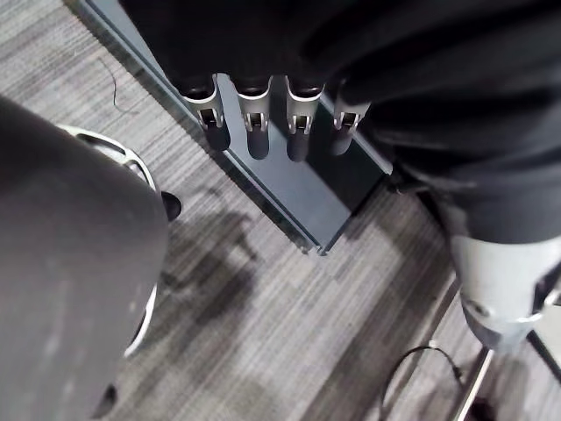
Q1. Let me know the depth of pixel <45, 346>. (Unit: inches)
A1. I'd say 4.4 in.

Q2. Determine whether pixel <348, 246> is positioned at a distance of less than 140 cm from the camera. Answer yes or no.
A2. Yes.

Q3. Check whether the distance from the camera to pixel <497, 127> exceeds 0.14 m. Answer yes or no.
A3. No.

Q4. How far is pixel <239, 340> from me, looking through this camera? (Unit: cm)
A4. Roughly 60.3 cm.

